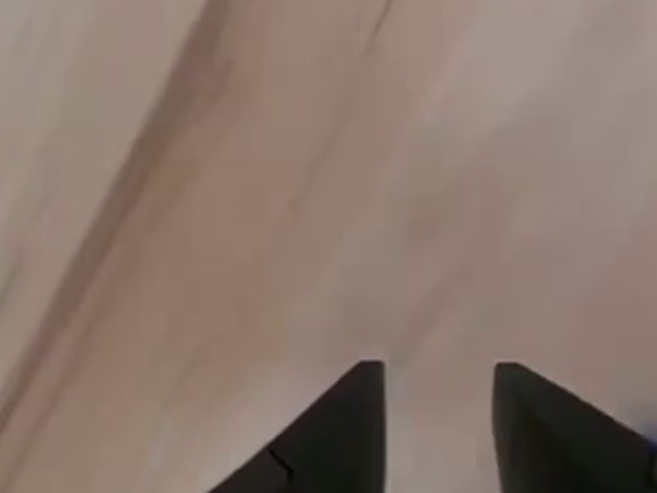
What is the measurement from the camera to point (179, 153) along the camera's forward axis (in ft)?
0.46

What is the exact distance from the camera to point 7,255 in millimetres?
147

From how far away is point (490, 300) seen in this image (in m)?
0.14

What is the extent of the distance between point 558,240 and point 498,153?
2.1cm

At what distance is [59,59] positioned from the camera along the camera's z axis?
0.464 ft

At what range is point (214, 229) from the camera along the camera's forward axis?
142mm

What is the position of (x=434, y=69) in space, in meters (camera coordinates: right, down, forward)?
(0.020, -0.034, 0.134)

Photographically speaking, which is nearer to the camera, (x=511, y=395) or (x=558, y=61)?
(x=511, y=395)

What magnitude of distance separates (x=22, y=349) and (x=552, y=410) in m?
0.11

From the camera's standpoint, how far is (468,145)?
13.5 centimetres

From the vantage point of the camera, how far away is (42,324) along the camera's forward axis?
0.15 metres

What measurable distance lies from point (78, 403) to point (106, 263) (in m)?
0.03

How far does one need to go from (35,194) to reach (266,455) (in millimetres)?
93

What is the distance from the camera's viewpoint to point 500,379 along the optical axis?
0.326ft

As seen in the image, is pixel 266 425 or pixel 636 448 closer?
pixel 636 448

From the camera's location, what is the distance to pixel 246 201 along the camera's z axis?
14.0cm

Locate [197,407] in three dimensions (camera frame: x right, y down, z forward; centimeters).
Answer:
(-2.7, 3.4, 14.6)

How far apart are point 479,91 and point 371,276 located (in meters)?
0.04

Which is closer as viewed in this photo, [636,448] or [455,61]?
[636,448]

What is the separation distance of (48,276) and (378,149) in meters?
0.07

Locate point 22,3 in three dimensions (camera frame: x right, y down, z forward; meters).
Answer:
(-0.059, -0.047, 0.141)
